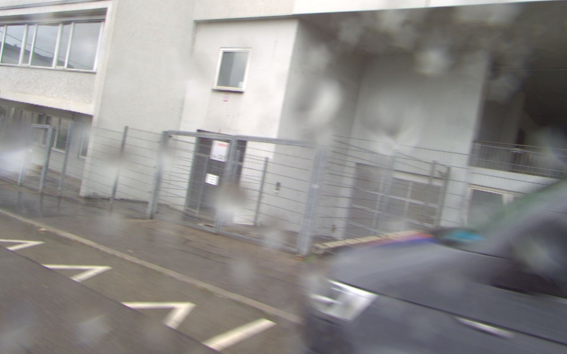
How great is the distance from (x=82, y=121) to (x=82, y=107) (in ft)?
14.3

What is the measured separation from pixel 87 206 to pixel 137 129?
3.97m

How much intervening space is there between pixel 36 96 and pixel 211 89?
7.77 metres

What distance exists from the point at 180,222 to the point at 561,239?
799 cm

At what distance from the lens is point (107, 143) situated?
12.7 m

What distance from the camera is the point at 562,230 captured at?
1.32 meters

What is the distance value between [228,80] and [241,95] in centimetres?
86

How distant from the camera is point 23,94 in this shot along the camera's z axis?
1605 centimetres

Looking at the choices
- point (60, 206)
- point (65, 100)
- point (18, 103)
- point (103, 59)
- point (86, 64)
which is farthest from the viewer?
point (86, 64)

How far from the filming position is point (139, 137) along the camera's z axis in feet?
44.0

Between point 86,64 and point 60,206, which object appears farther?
point 86,64

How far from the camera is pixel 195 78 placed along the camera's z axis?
1410cm

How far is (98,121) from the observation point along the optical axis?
12445 mm

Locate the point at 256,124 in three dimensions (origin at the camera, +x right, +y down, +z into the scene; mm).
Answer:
(-916, -1684, 12380)

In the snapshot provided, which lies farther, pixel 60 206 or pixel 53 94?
pixel 53 94

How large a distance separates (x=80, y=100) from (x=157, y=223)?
7.95m

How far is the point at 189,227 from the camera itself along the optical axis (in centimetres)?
848

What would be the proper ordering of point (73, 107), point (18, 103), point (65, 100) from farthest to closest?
point (18, 103)
point (65, 100)
point (73, 107)

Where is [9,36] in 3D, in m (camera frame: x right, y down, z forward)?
(-14.41, -7.12, 19.60)

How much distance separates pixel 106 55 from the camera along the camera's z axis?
12382 millimetres

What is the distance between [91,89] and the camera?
13451mm

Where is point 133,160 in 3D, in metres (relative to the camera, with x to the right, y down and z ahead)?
(-5.38, -0.58, 13.40)

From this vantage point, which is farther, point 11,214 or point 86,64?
point 86,64
